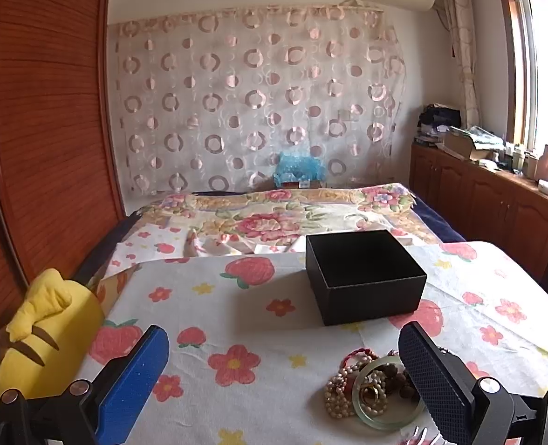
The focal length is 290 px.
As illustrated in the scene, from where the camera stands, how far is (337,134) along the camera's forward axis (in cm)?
212.9

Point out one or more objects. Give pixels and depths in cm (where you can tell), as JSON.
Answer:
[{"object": "pale green jade bangle", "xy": [382, 419]}, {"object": "yellow plush toy", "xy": [43, 338]}, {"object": "floral quilt", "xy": [284, 213], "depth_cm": 135.8}, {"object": "open black box", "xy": [366, 275]}, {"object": "wooden wardrobe", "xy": [5, 139]}, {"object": "red cord bracelet", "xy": [359, 354]}]

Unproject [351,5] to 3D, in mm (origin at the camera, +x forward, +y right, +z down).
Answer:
(1710, 574, -1720)

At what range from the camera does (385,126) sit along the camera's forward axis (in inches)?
81.45

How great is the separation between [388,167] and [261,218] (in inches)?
55.52

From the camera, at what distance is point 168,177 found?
2166mm

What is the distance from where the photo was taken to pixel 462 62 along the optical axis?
1570mm

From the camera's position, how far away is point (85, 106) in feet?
3.043

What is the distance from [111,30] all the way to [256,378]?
8.333 feet

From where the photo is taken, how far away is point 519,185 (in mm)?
1071

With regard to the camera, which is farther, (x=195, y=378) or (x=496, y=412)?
(x=195, y=378)

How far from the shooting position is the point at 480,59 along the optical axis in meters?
1.521

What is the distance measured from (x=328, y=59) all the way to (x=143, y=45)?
141.2cm

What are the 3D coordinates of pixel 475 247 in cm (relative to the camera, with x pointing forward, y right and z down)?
(45.8, 39.1, 4.1)

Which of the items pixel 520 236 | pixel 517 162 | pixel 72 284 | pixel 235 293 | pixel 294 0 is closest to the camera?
pixel 235 293

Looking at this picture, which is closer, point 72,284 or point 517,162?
point 72,284

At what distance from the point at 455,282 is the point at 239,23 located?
215.6cm

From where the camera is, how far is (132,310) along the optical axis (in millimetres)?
349
